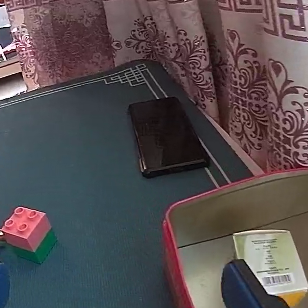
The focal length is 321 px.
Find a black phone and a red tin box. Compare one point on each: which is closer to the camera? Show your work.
Black phone: pixel (167, 136), depth ≈ 39.2 cm
Red tin box: pixel (175, 255), depth ≈ 19.3 cm
Comparison: 19.3 < 39.2
Closer: red tin box
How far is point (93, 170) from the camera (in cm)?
38.1
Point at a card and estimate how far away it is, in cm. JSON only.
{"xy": [268, 260], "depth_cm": 18.8}
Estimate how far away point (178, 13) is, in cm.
35.9
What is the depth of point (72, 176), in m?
0.38
